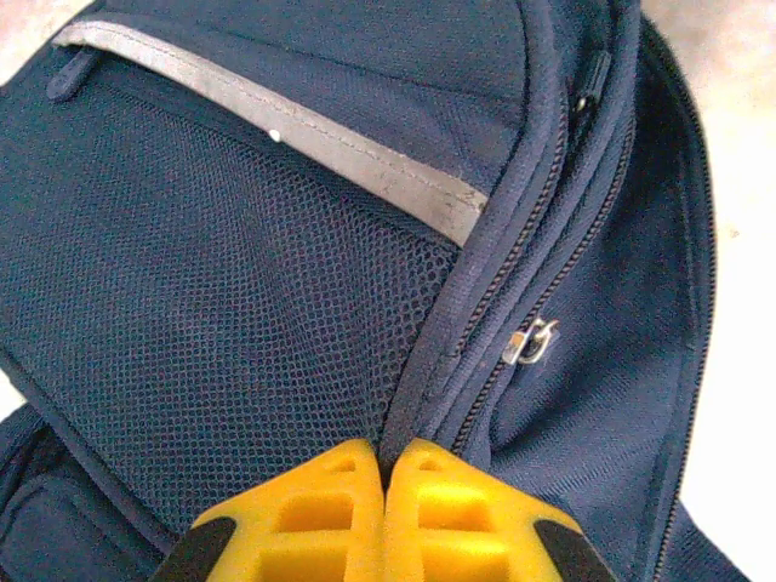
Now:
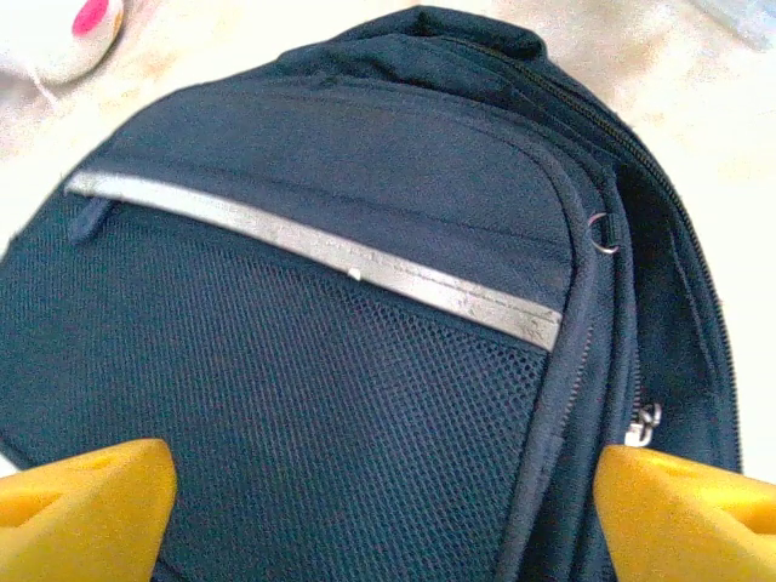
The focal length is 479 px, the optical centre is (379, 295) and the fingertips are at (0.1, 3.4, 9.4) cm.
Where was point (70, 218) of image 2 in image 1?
[52, 75]
